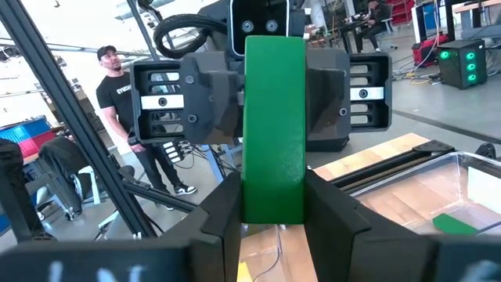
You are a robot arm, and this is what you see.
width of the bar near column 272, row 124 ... 1 in
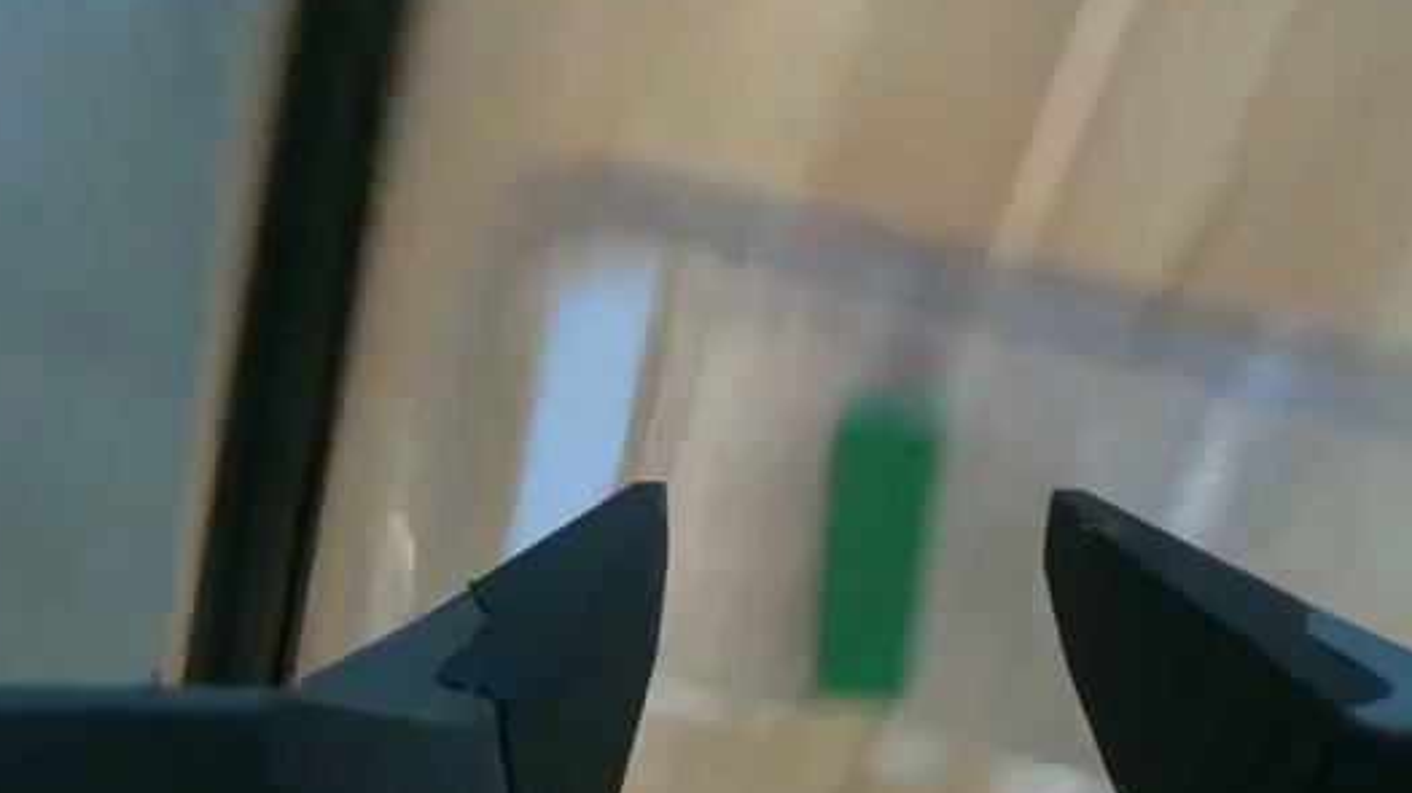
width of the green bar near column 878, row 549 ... 1 in
